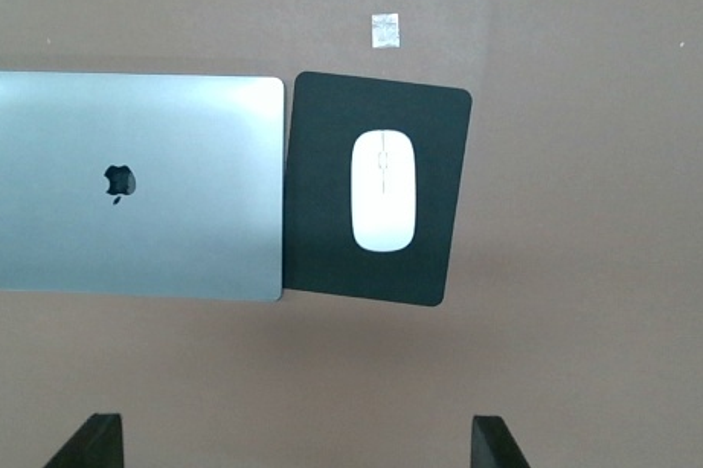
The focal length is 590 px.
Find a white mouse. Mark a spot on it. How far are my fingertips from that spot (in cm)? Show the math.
Where the fingertips would meet: at (298, 429), depth ~ 16.4 cm
White mouse: at (383, 157), depth ~ 54.7 cm
Forward = object depth - fingertip depth = 54.7 - 16.4 = 38.3 cm
Right of the fingertips ~ 5.4 cm
Down from the fingertips ~ -10.7 cm
Total distance = sqrt(forward**2 + right**2 + down**2) = sqrt(38.3**2 + 5.4**2 + (-10.7)**2) = 40.1 cm
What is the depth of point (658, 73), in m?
0.523
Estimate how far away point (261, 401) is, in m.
0.592
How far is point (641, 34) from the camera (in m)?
0.519
